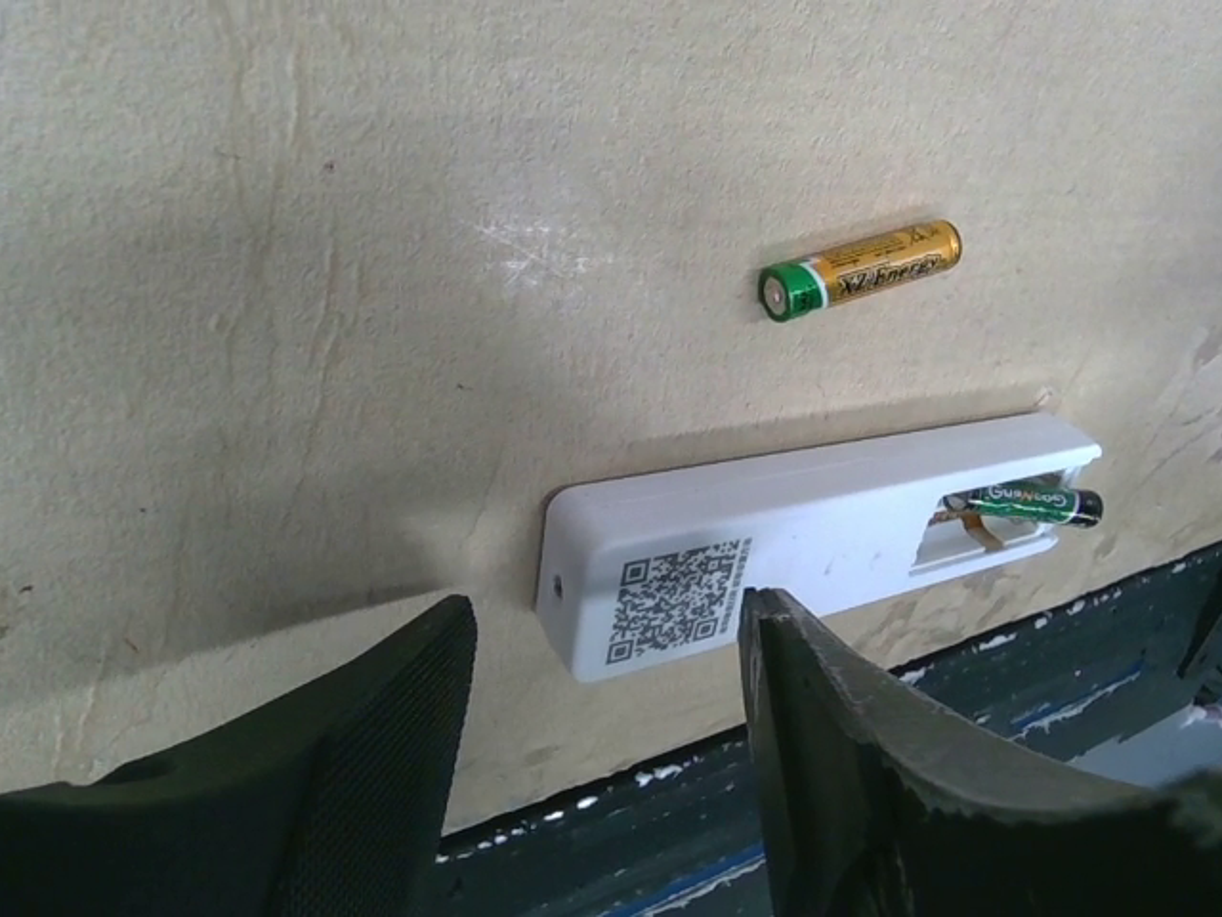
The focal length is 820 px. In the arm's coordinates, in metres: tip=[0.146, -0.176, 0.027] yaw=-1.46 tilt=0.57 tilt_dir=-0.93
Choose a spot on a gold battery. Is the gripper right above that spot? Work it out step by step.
Gold battery: at (871, 266)
Going straight down, the gripper lands at: (615, 596)
Offset right in the image ≈ 0.060 m
Offset up in the image ≈ 0.050 m
Image right, in the arm's axes = (cos(yaw), sin(yaw)) = (cos(-1.46), sin(-1.46)) = (0.111, -0.994)
Image up, in the arm's axes = (-sin(yaw), cos(yaw)) = (0.994, 0.111)
Move = offset right × image right + offset up × image up = 0.060 × (0.111, -0.994) + 0.050 × (0.994, 0.111) = (0.056, -0.054) m
Target = tip + move = (0.146, -0.176) + (0.056, -0.054) = (0.202, -0.230) m
Length of the move = √(0.056² + (-0.054)²) = 0.078 m
Lined up (within 0.02 m)? 0.078 ≥ 0.02, so no
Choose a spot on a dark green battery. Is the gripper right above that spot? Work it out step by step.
Dark green battery: at (1022, 501)
Going straight down, the gripper lands at: (615, 596)
Offset right in the image ≈ 0.111 m
Offset up in the image ≈ -0.015 m, ignoring height (the point only appears above the landing spot because of the viewpoint)
Image right, in the arm's axes = (cos(yaw), sin(yaw)) = (cos(-1.46), sin(-1.46)) = (0.111, -0.994)
Image up, in the arm's axes = (-sin(yaw), cos(yaw)) = (0.994, 0.111)
Move = offset right × image right + offset up × image up = 0.111 × (0.111, -0.994) + (-0.015) × (0.994, 0.111) = (-0.003, -0.112) m
Target = tip + move = (0.146, -0.176) + (-0.003, -0.112) = (0.143, -0.288) m
Length of the move = √((-0.003)² + (-0.112)²) = 0.112 m
Lined up (within 0.02 m)? 0.112 ≥ 0.02, so no
